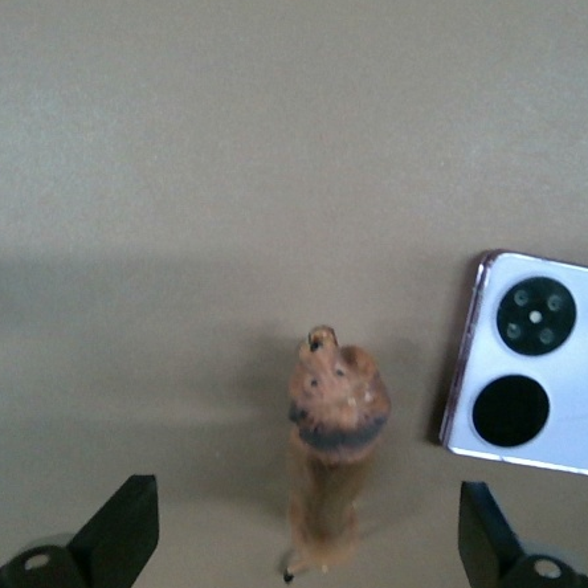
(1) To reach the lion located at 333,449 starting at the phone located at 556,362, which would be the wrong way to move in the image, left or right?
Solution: right
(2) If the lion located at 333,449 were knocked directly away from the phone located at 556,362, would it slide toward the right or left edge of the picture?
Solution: left
